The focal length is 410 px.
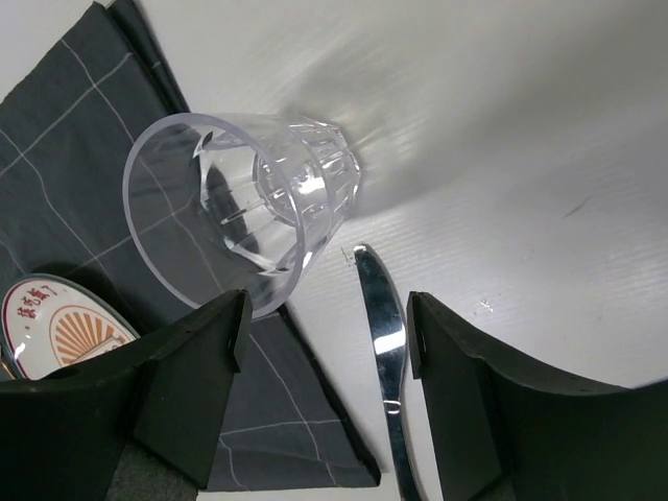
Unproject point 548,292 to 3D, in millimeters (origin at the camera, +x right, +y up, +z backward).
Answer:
(105, -23, -209)

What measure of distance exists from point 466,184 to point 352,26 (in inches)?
3.68

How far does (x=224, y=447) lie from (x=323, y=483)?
9.4 cm

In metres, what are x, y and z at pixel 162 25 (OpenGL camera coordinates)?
(-0.102, 0.125, -0.228)

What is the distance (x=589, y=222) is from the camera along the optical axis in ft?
0.624

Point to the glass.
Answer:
(252, 199)

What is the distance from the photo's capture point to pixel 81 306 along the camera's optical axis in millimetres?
348

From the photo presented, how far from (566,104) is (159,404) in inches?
7.41

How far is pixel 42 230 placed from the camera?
32.3cm

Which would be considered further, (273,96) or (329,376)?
(329,376)

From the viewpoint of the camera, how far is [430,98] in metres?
0.194

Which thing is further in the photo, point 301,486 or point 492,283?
point 301,486

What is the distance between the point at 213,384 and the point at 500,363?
78 millimetres

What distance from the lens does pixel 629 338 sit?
20.4 centimetres

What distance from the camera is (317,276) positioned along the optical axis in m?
0.255

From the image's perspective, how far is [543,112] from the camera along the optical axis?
18.0 cm

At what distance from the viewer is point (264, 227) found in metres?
0.216

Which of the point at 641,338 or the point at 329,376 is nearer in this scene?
the point at 641,338
